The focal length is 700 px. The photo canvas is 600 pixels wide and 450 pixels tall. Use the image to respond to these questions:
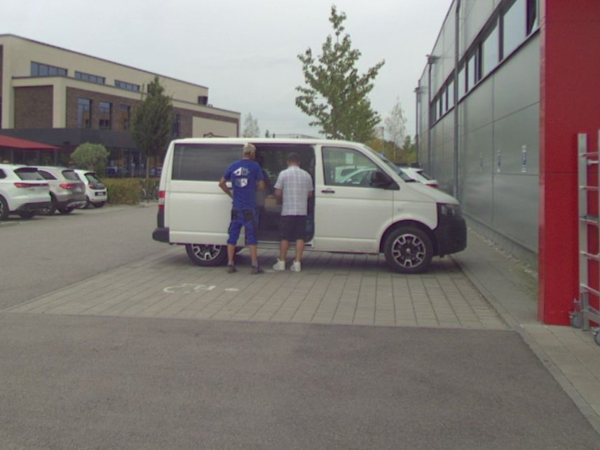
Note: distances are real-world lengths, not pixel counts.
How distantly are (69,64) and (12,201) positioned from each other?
28.4 meters

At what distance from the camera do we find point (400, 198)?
10354mm

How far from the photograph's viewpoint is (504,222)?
523 inches

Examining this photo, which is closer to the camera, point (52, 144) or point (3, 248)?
point (3, 248)

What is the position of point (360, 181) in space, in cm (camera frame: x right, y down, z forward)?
(87, -63, 1046)

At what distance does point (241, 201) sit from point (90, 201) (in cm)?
1833

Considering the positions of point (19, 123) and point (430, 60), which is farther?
point (19, 123)

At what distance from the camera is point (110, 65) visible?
5024 centimetres

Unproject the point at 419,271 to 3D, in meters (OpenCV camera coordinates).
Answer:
(1.66, 0.62, 10.39)

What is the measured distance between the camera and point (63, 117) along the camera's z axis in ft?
129

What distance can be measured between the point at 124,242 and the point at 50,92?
28436 millimetres

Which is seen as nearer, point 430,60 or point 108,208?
point 108,208

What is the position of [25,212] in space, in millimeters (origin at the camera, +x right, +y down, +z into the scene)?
(-8235, -325, 20231)

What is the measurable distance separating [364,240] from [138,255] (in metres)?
4.06

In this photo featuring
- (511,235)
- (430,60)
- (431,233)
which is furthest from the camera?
(430,60)

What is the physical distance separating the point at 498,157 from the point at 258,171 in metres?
5.92

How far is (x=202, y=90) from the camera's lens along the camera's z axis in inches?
2622

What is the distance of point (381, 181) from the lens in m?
10.3

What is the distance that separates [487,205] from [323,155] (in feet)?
14.9

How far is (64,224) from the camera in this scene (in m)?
19.8

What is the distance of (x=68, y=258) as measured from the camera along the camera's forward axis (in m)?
11.7

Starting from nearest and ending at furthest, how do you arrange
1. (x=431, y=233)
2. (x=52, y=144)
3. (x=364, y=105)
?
(x=431, y=233)
(x=364, y=105)
(x=52, y=144)

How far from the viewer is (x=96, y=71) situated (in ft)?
159
